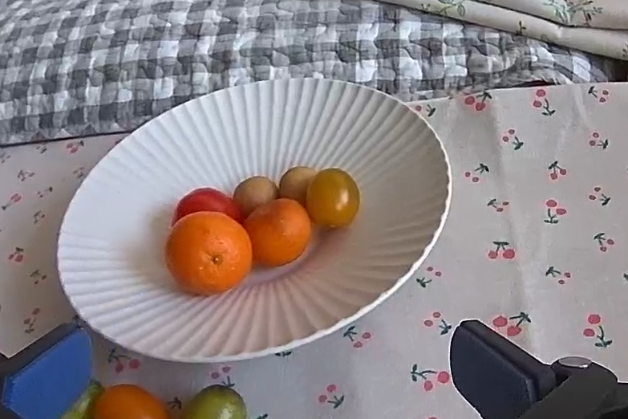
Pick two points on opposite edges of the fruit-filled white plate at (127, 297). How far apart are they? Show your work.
Physical size ≈ 21.0 cm
Opposite edges: (59, 275), (449, 164)
Size in the image = √((449 - 59)² + (275 - 164)²) = 405 px
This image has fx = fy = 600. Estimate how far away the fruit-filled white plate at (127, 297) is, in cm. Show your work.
Depth = focal length · physical size / size in the image = 600 · 21.0 / 405 = 31.1 cm
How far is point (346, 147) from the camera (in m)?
0.355
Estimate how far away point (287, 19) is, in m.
0.444
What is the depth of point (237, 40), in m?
0.445
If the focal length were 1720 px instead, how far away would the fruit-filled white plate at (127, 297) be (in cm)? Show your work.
Depth = focal length · physical size / size in the image = 1720 · 21.0 / 405 = 89.2 cm
